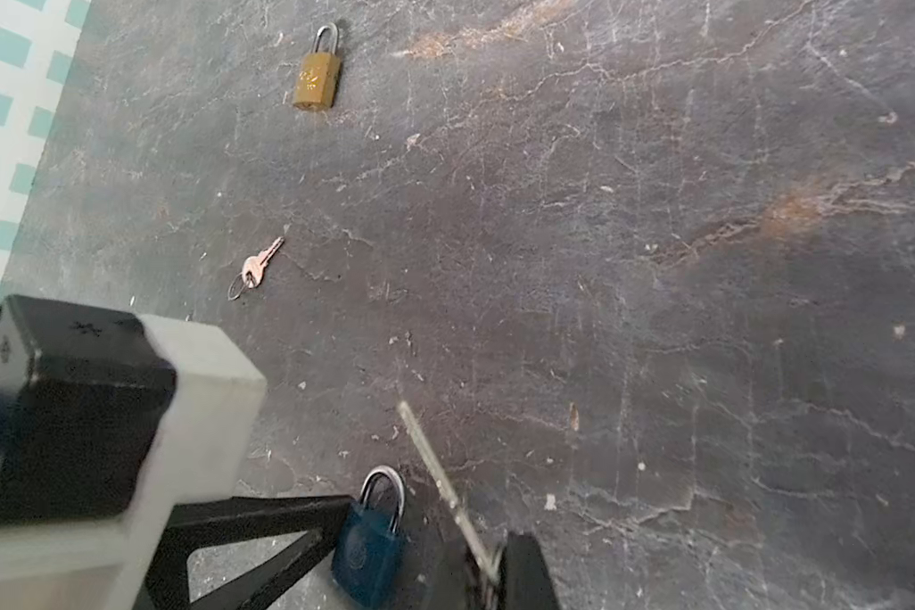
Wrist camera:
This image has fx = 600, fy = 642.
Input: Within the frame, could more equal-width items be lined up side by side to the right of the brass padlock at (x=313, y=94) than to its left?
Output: yes
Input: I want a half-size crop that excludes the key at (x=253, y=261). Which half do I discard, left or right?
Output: left
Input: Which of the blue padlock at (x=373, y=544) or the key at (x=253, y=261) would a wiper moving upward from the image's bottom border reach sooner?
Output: the blue padlock
